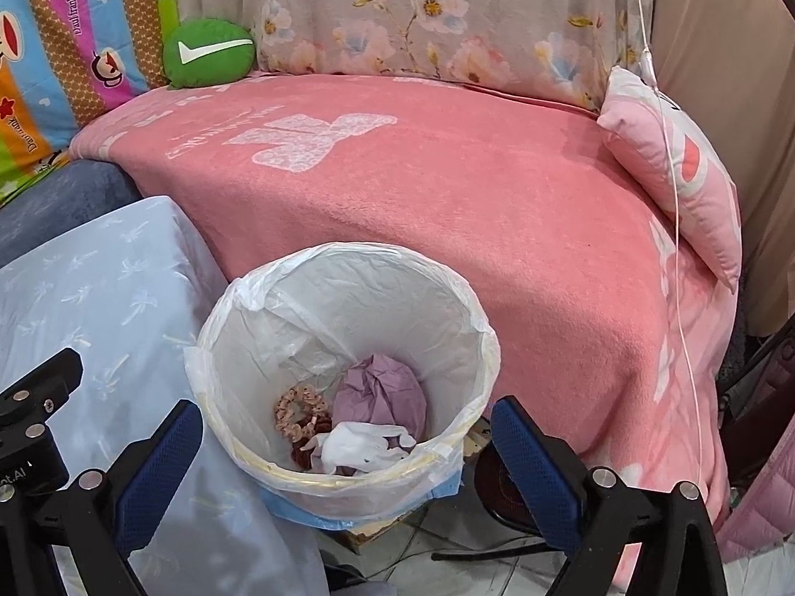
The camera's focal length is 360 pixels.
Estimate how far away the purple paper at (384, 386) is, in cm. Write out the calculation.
True size ~ 8.2 cm
Edge pixels: (377, 424), (390, 357)
Size in the image = sqrt((390 - 377)**2 + (424 - 357)**2) = 68 px
Depth = focal length * true size / size in the image = 360 * 8.2 / 68 = 43.4 cm
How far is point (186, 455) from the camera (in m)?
0.09
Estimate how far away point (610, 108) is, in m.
0.37
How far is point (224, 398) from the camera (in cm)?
27.4
